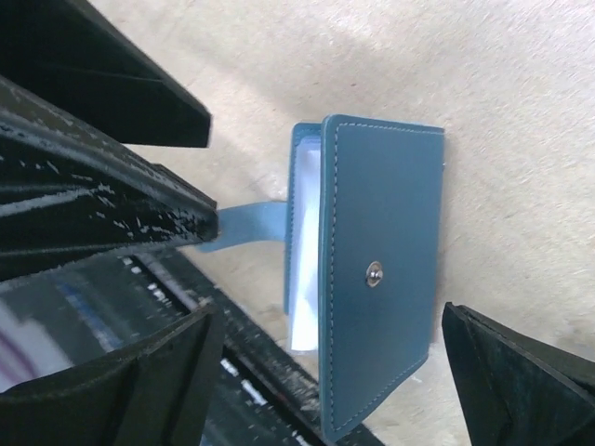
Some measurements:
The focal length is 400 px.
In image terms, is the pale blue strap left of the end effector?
Yes
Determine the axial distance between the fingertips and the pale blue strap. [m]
The gripper's remaining advance to be level with the pale blue strap is 0.086 m.
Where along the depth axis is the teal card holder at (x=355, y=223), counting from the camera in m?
From the viewpoint of this photo, the teal card holder is 0.131 m away.
